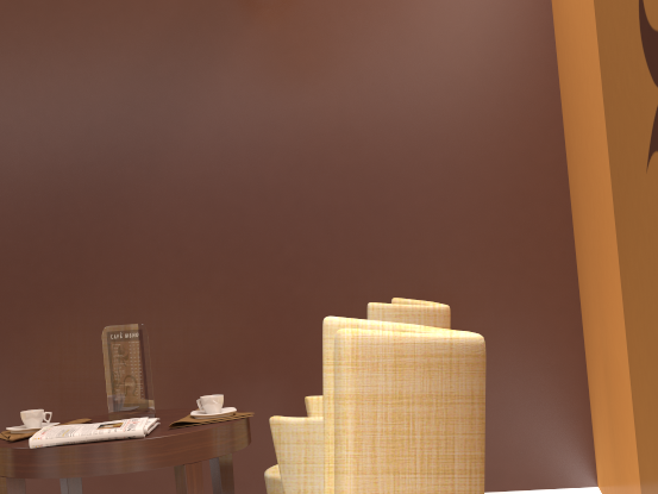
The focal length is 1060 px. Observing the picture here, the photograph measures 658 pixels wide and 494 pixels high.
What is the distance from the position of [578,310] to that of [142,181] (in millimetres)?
2080

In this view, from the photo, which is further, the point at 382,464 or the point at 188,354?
the point at 188,354

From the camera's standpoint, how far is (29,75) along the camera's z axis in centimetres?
500

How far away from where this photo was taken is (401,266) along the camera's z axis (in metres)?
4.85

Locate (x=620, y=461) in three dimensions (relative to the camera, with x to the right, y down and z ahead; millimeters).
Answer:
(1002, 740, 3704)

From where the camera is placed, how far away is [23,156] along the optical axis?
4.98m

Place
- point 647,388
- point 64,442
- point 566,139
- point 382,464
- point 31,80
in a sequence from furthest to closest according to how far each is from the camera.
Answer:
1. point 31,80
2. point 566,139
3. point 64,442
4. point 647,388
5. point 382,464

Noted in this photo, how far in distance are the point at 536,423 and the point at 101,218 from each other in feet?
7.26

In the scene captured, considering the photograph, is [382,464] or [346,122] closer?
[382,464]

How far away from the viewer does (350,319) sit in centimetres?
192

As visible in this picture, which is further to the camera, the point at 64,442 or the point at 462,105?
the point at 462,105

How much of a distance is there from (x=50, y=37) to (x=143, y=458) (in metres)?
2.65

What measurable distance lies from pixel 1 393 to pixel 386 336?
4045 millimetres

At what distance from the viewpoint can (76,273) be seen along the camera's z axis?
496 cm

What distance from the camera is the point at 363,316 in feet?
16.0

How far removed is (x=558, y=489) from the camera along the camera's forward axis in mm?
4825

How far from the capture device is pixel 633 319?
3.03 m

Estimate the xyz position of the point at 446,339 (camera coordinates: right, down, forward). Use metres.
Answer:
(0.15, 0.12, 1.36)

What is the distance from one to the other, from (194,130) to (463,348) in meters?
3.72

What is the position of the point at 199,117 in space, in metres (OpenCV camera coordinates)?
(-0.61, -0.61, 4.96)

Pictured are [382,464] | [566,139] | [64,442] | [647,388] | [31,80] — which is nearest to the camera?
[382,464]

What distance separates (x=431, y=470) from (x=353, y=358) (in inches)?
7.7

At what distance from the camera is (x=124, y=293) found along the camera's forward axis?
495cm
